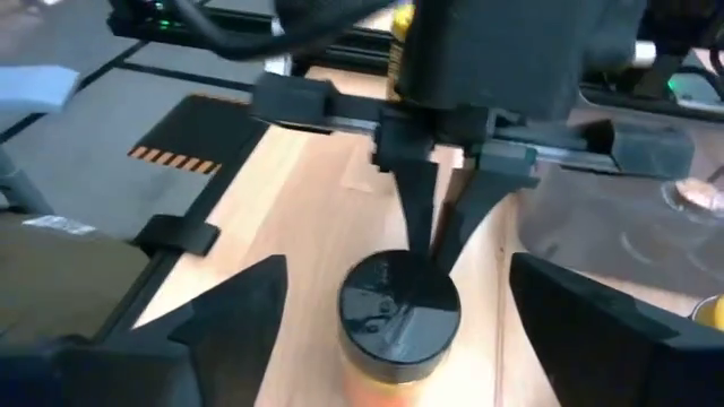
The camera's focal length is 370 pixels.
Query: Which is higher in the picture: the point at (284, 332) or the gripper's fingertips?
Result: The gripper's fingertips
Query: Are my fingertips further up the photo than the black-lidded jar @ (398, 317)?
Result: Yes
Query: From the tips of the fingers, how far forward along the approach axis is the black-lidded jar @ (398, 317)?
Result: 1.0 centimeters
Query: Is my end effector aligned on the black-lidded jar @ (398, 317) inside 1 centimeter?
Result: No
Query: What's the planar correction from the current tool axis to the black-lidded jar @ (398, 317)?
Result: 0.2 centimeters to the right and 2.5 centimeters down
